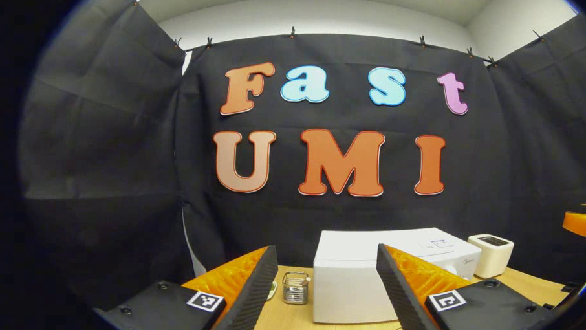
- Verify: the small metal jar located at x=295, y=288 has smaller depth from the camera than the white microwave oven located at x=357, y=284. Return a boolean.
- False
- distance from camera to the spot at x=356, y=43?
- 0.916 m.
- Quick one: depth of the spot at x=271, y=116?
- 0.914 m.
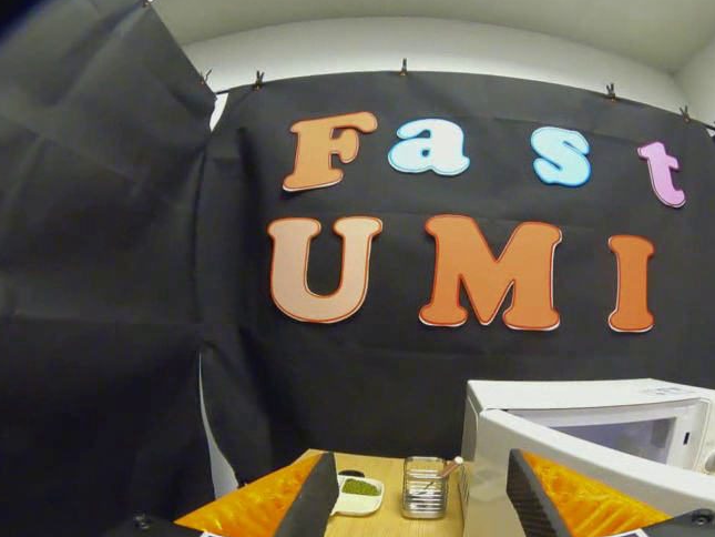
- distance from camera to the spot at x=381, y=312?
- 0.858 m.
- Quick one: depth of the spot at x=471, y=185?
- 0.914 m.
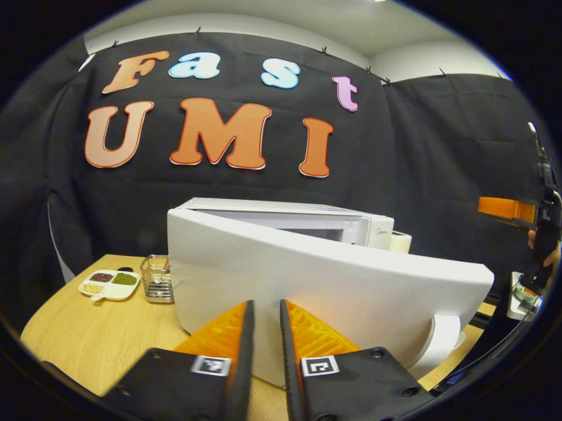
- distance from camera to the spot at x=344, y=301?
- 0.118 m.
- Quick one: depth of the spot at x=281, y=288?
- 0.142 m.
